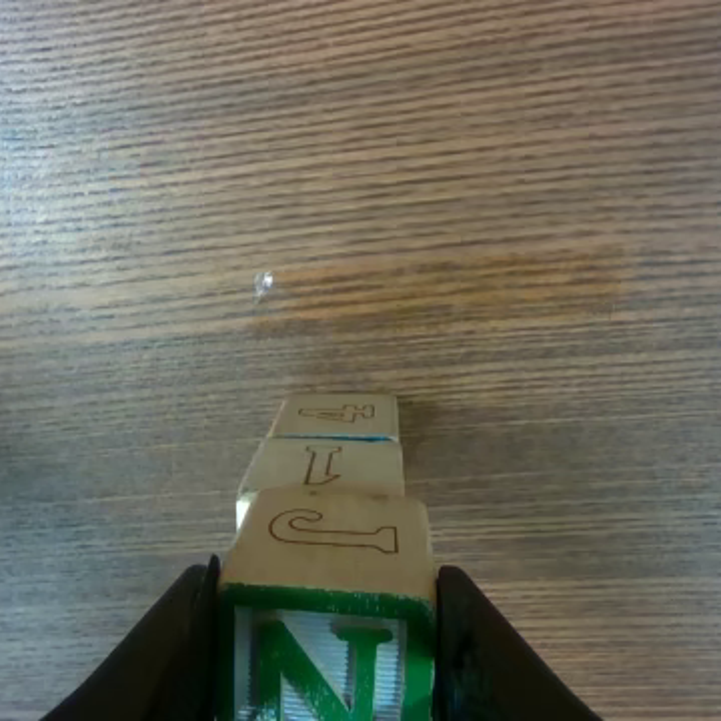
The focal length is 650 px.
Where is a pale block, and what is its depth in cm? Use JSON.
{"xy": [347, 417], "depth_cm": 15.4}
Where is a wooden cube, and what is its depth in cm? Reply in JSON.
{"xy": [329, 567], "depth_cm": 9.1}
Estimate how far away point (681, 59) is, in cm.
14.5
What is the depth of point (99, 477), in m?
0.186
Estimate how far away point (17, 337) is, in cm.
17.7
